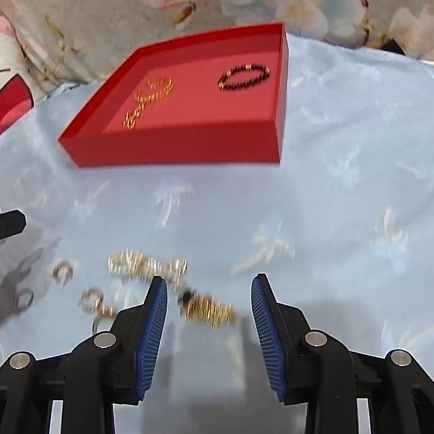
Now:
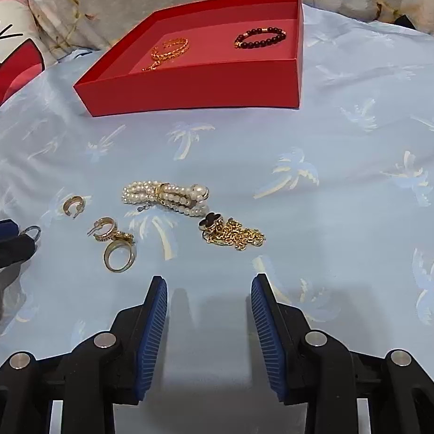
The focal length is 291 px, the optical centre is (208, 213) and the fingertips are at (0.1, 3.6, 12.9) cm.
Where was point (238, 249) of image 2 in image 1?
[213, 329]
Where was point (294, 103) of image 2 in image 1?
[275, 160]
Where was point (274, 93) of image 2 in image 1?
[255, 150]
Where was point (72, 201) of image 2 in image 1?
[61, 267]
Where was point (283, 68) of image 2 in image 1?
[263, 126]
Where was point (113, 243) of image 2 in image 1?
[100, 317]
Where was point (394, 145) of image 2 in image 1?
[376, 203]
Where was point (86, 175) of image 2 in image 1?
[74, 238]
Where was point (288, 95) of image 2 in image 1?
[269, 153]
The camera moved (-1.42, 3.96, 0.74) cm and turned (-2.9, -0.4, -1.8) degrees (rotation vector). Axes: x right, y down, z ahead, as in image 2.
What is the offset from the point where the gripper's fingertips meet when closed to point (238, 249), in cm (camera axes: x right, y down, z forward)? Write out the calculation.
Match in image 1: (213, 329)
Lens distortion: too large to triangulate
Depth by eye ≈ 15.8 cm
Right of the camera = (x − centre x) × depth / focal length = (238 − 208) × 15.8 / 291 = 1.6 cm
Down from the camera = (y − centre y) × depth / focal length = (249 − 213) × 15.8 / 291 = 2.0 cm
From the fingertips = (right, down, depth) − fingertips = (1.6, 2.0, 15.8) − (0.1, 3.6, 12.9) = (1.5, -1.6, 2.9) cm
Would closing now pinch that exact spot? no
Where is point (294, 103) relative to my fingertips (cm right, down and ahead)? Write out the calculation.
Match in image 1: (275, 160)
Lens distortion: too large to triangulate
Depth by eye ≈ 23.5 cm
Right of the camera ≈ 7.5 cm
Down from the camera ≈ -9.7 cm
From the fingertips = (right, down, depth) − fingertips = (7.5, -9.7, 23.5) − (0.1, 3.6, 12.9) = (7.4, -13.3, 10.6) cm
Would closing now pinch that exact spot? no
